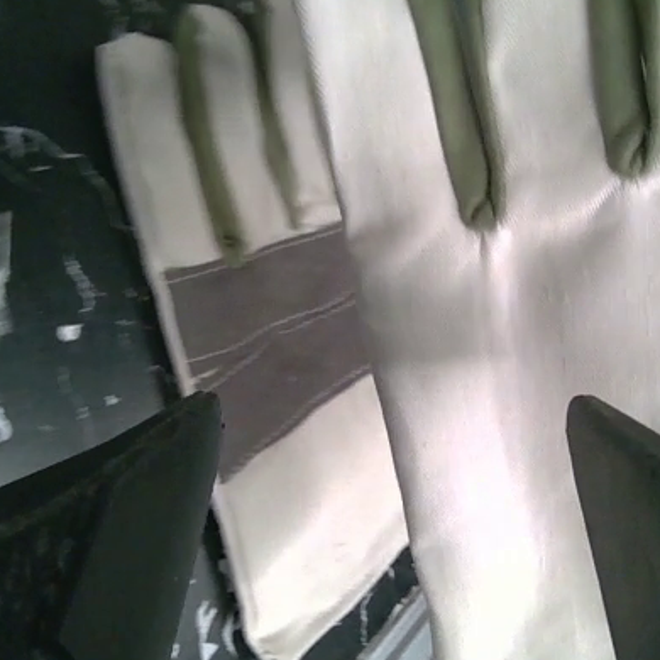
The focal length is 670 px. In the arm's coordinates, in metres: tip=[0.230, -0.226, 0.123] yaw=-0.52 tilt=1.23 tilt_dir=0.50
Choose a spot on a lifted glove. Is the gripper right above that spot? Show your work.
Lifted glove: at (647, 253)
Spot straight below the gripper: (109, 394)
Gap right in the picture ≈ 0.035 m
Gap up in the picture ≈ 0.036 m
Picture right, in the arm's axes = (cos(yaw), sin(yaw)) = (cos(-0.52), sin(-0.52)) = (0.868, -0.497)
Picture up, in the arm's axes = (-sin(yaw), cos(yaw)) = (0.497, 0.868)
Move = gap right × picture right + gap up × picture up = 0.035 × (0.868, -0.497) + 0.036 × (0.497, 0.868) = (0.048, 0.014) m
New position = tip + move = (0.230, -0.226) + (0.048, 0.014) = (0.278, -0.212) m
Length of the move = √(0.048² + 0.014²) = 0.050 m
Lined up (within 0.02 m)? 0.050 ≥ 0.02, so no
